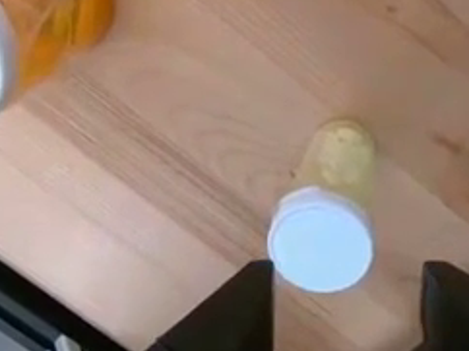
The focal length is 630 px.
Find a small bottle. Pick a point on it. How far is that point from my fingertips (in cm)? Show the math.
Where the fingertips would meet: pixel (357, 285), depth ≈ 10.9 cm
Small bottle: pixel (322, 225), depth ≈ 14.9 cm
Ahead = object depth - fingertip depth = 14.9 - 10.9 = 4.0 cm
Right of the fingertips ≈ -0.4 cm
Down from the fingertips ≈ -0.7 cm
Distance = √(ahead² + right² + down²) = √(4.0² + (-0.4)² + (-0.7)²) = 4.1 cm
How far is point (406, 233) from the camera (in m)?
0.217
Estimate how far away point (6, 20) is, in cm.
13.8
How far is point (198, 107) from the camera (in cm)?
20.8
